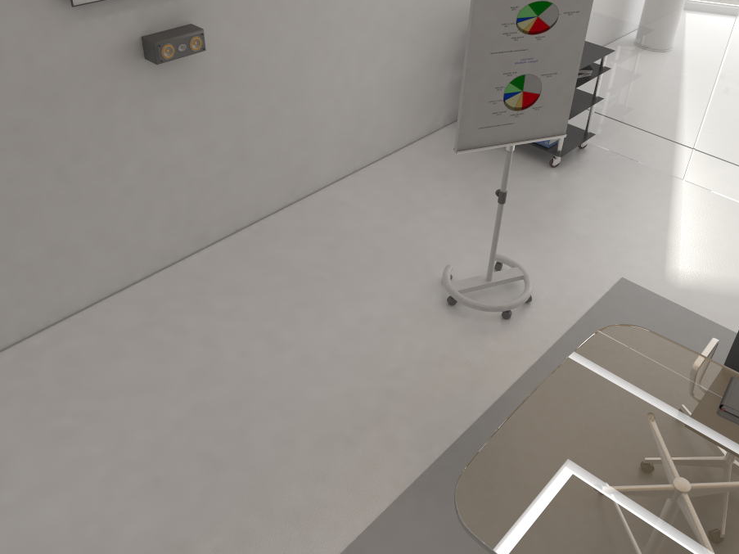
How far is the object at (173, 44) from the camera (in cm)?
374.3
